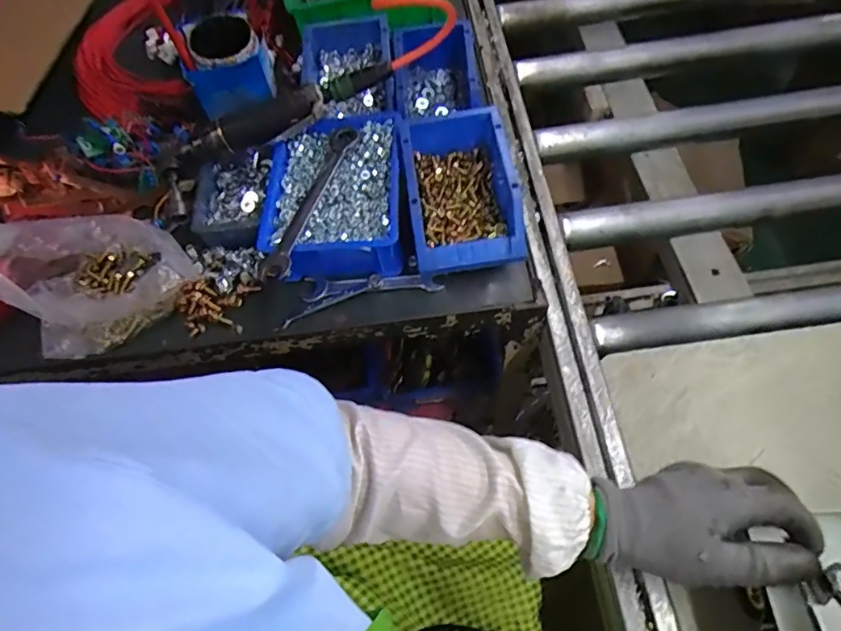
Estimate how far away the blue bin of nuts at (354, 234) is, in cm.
60.6
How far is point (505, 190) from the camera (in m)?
0.544
